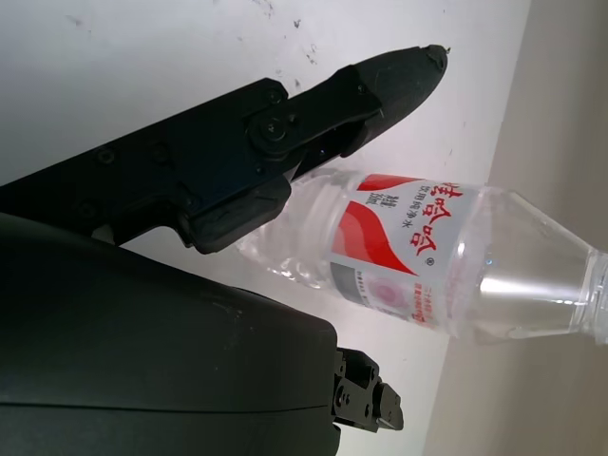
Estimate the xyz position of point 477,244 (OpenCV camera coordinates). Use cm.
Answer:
(5.3, 0.5, 11.9)

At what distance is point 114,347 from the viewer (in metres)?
0.05

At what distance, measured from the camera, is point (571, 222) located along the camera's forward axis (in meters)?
0.55

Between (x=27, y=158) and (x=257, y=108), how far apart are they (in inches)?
3.55

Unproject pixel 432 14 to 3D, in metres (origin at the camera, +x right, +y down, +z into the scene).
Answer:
(0.104, -0.184, 0.319)

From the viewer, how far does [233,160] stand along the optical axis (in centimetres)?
7.5

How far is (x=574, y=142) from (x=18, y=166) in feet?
2.12

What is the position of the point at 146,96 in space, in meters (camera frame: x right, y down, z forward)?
(-0.064, -0.052, 0.145)

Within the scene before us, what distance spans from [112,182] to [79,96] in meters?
0.08

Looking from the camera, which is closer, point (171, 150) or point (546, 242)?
point (171, 150)

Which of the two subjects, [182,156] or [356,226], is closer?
[182,156]

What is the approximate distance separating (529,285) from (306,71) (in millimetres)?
160

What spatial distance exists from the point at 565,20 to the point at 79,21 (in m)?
0.66

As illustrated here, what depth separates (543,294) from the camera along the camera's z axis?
0.11m

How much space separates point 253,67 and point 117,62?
0.216ft

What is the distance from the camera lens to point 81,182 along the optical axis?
2.53 inches

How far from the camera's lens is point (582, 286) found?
0.11m

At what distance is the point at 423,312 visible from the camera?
131 mm

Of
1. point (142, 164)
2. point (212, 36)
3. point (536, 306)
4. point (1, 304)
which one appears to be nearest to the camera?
point (1, 304)

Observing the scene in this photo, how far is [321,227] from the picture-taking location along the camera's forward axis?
150mm

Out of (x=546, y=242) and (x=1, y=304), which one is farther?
(x=546, y=242)

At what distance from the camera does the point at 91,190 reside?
6.5 cm

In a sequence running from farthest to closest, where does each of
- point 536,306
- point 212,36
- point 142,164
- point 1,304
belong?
1. point 212,36
2. point 536,306
3. point 142,164
4. point 1,304
